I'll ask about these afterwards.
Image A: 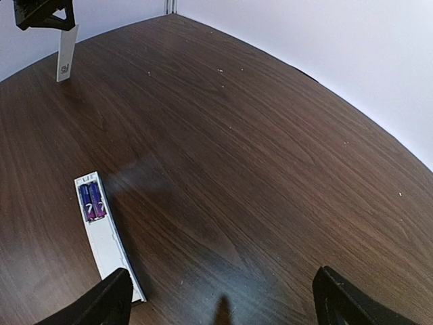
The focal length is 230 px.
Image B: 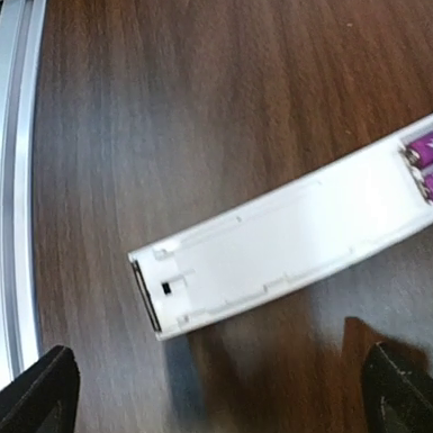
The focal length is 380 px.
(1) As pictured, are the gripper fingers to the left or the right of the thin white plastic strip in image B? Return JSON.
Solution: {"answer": "left"}
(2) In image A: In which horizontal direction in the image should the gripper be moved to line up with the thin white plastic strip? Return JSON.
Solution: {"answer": "left"}
